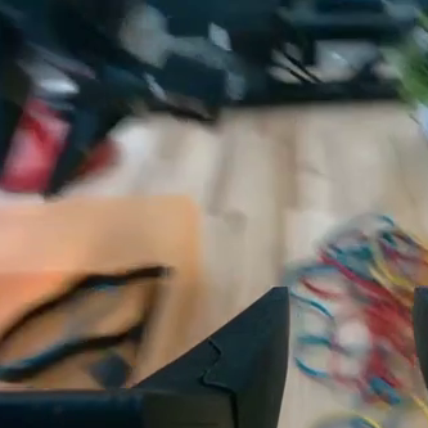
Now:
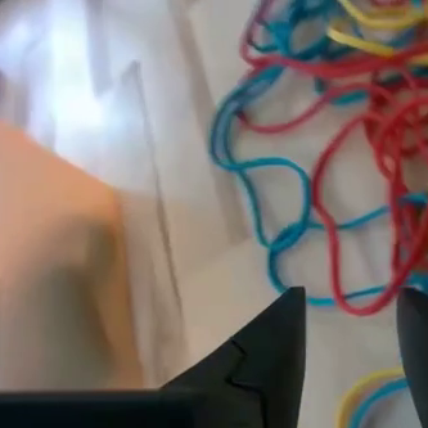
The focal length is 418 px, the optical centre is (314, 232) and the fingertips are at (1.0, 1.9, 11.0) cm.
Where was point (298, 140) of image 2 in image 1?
[331, 303]
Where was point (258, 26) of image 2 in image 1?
[329, 244]
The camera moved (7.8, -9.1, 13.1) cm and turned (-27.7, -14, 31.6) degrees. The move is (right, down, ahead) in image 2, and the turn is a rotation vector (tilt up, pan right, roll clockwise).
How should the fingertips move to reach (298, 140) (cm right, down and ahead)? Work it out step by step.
In image 1: (331, 303)
Lens distortion: small
Without the rotation = (331, 303) rotated by (27.7, 14, -31.6) degrees = (416, 52)
Parallax in x = 416 - 298 = 118 px
Pixels from centre = 416 - 314 = 102 px
Depth = (focal length · move right - pixels from centre · move ahead) / parallax = (418 · 7.8 - 102 · 13.1) / 118 = (3260.4 - 1336.2) / 118 = 1924.2 / 118 = 16.3 cm
Right of the camera = (x - centre x) · depth / focal length = (298 - 314) · 16.3 / 418 = -0.6 cm
Down from the camera = (y - centre y) · depth / focal length = (140 - 232) · 16.3 / 418 = -3.6 cm
Offset = (right, down, depth) - fingertips = (-0.6, -3.6, 16.3) - (1.0, 1.9, 11.0) = (-1.6, -5.5, 5.3) cm
Between the fingers? no
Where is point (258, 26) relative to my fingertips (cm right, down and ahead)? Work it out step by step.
In image 1: (329, 244)
Lens distortion: small
Without the rotation = (329, 244) rotated by (27.7, 14, -31.6) degrees = (382, -9)
Parallax in x = 382 - 258 = 124 px
Pixels from centre = 382 - 314 = 68 px
Depth = (focal length · move right - pixels from centre · move ahead) / parallax = (418 · 7.8 - 68 · 13.1) / 124 = (3260.4 - 890.8) / 124 = 2369.6 / 124 = 19.1 cm
Right of the camera = (x - centre x) · depth / focal length = (258 - 314) · 19.1 / 418 = -2.6 cm
Down from the camera = (y - centre y) · depth / focal length = (26 - 232) · 19.1 / 418 = -9.4 cm
Offset = (right, down, depth) - fingertips = (-2.6, -9.4, 19.1) - (1.0, 1.9, 11.0) = (-3.6, -11.3, 8.1) cm
Between the fingers? no
